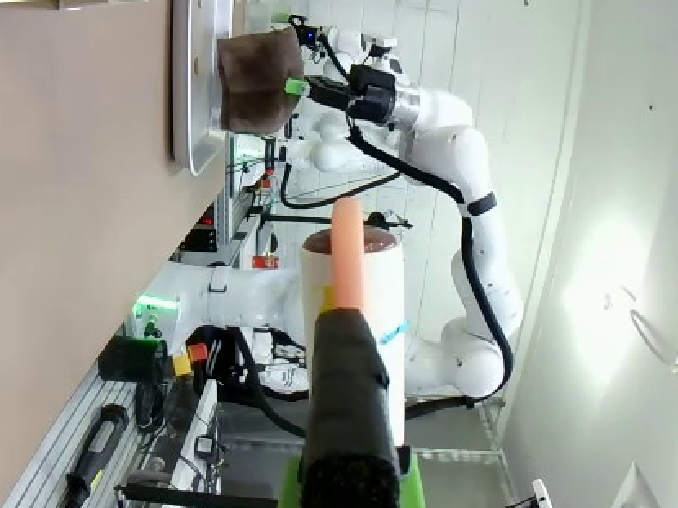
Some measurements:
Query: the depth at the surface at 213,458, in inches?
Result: Somewhere near 56.5 in.
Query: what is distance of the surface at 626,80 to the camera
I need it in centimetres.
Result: Roughly 298.3 cm from the viewpoint.
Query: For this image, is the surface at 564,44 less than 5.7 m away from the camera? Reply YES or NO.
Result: YES.
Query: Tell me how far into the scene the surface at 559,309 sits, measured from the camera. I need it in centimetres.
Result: It's 370.4 cm away.
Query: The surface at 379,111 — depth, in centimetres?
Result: Somewhere near 95.2 cm.
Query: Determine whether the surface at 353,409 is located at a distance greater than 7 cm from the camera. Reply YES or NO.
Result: YES.
